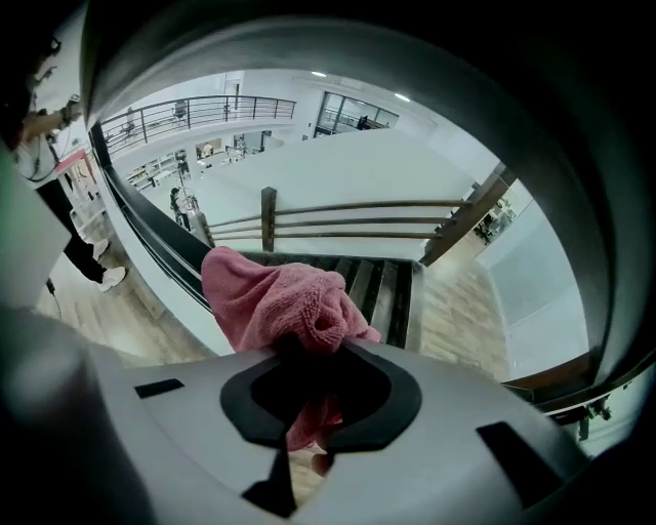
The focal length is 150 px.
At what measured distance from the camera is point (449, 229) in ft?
4.191

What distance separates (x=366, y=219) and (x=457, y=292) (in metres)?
1.455

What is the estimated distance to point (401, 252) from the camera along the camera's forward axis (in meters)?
1.701

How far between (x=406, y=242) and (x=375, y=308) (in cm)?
82.1

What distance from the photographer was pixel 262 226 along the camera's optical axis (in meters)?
2.317

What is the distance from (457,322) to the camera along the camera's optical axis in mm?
1277

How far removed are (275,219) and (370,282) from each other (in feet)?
5.363

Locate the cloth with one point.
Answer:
(282, 292)

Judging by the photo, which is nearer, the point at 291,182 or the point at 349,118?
the point at 291,182

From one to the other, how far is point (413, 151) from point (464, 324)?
1832 millimetres

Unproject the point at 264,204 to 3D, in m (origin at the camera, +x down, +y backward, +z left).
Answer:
(-0.743, -2.010, 0.824)

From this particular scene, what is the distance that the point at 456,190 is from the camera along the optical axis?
1103 mm

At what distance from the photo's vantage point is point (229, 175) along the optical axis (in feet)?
6.856

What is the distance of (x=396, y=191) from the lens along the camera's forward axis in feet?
4.464

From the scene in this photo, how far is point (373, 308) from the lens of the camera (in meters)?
1.341

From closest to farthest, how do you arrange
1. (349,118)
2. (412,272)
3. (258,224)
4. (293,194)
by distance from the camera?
1. (412,272)
2. (293,194)
3. (258,224)
4. (349,118)

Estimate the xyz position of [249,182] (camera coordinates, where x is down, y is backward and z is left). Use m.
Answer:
(-1.115, -2.015, 1.096)

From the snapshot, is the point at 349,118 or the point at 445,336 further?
the point at 349,118
